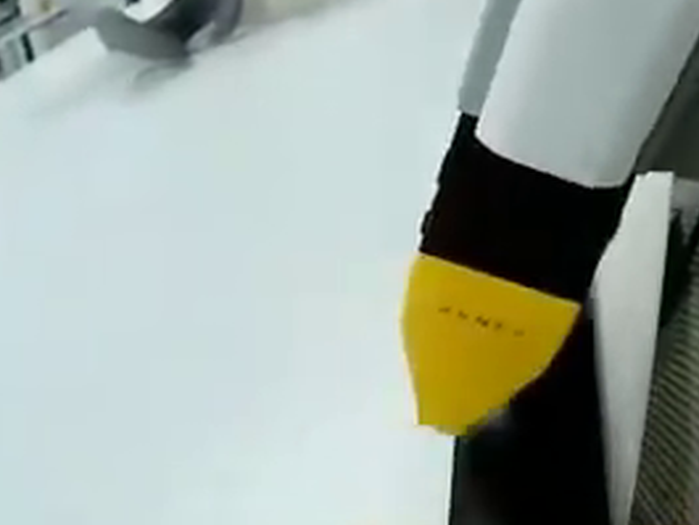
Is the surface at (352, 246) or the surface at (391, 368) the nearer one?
the surface at (391, 368)

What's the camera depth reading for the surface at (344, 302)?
~19.9 centimetres

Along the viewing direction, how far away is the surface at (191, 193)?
~29.2 centimetres

